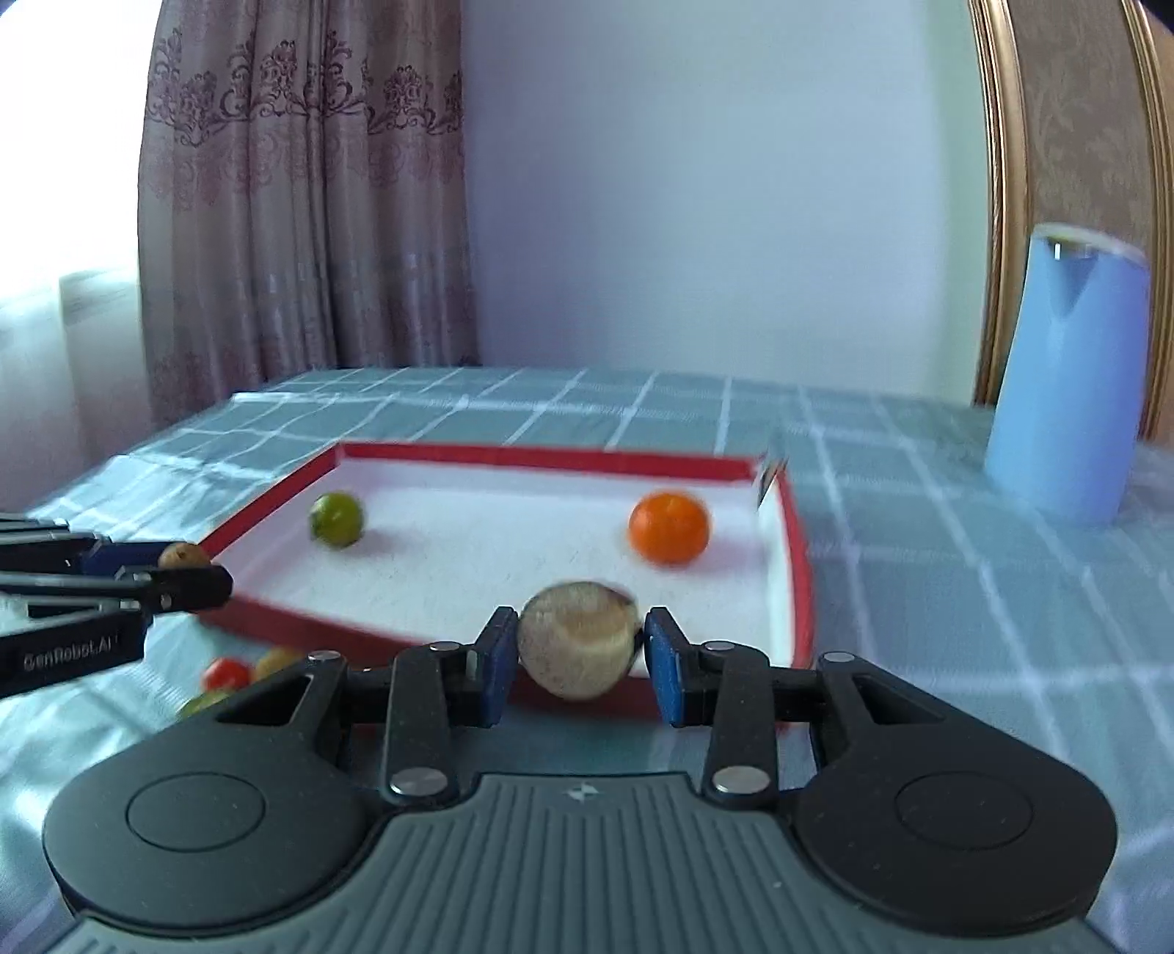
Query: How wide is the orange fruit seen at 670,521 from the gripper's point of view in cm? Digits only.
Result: 4.5
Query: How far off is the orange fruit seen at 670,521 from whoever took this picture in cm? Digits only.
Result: 29.2
